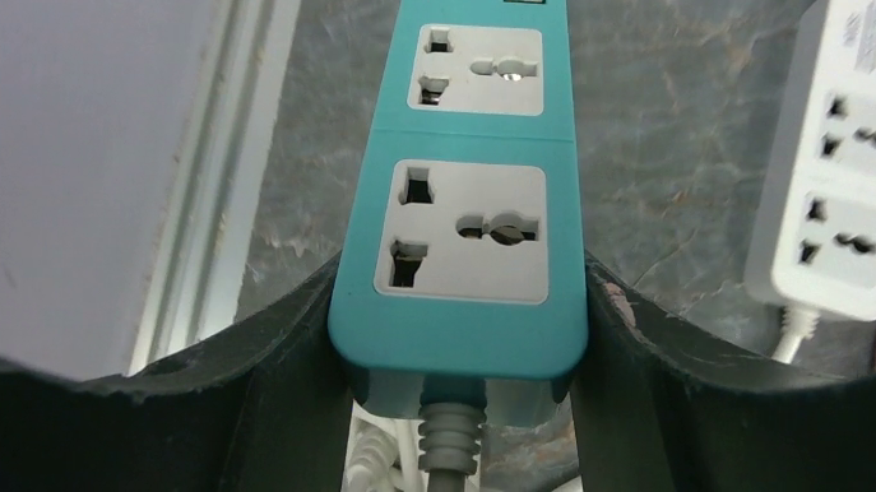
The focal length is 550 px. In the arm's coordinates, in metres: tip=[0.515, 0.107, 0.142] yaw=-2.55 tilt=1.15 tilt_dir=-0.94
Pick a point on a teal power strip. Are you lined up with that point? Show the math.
Teal power strip: pixel (458, 312)
Going straight down, the gripper lands at: (461, 256)
Gap right in the picture ≈ 0.005 m
Gap up in the picture ≈ -0.016 m
Picture right, in the arm's axes = (cos(yaw), sin(yaw)) = (cos(-2.55), sin(-2.55)) = (-0.830, -0.558)
Picture up, in the arm's axes = (-sin(yaw), cos(yaw)) = (0.558, -0.830)
Move = gap right × picture right + gap up × picture up = 0.005 × (-0.830, -0.558) + (-0.016) × (0.558, -0.830) = (-0.013, 0.010) m
Goal = tip + move = (0.515, 0.107) + (-0.013, 0.010) = (0.502, 0.117) m
Distance to move = √((-0.013)² + 0.010²) = 0.016 m
Lined up (within 0.02 m)? 0.016 < 0.02, so yes
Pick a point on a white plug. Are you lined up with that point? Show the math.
White plug: pixel (823, 263)
Going straight down, the gripper lands at: (461, 256)
Gap right in the picture ≈ 0.144 m
Gap up in the picture ≈ 0.008 m
Picture right, in the arm's axes = (cos(yaw), sin(yaw)) = (cos(-2.55), sin(-2.55)) = (-0.830, -0.558)
Picture up, in the arm's axes = (-sin(yaw), cos(yaw)) = (0.558, -0.830)
Move = gap right × picture right + gap up × picture up = 0.144 × (-0.830, -0.558) + 0.008 × (0.558, -0.830) = (-0.115, -0.087) m
Goal = tip + move = (0.515, 0.107) + (-0.115, -0.087) = (0.400, 0.020) m
Distance to move = √((-0.115)² + (-0.087)²) = 0.144 m
Lined up (within 0.02 m)? 0.144 ≥ 0.02, so no
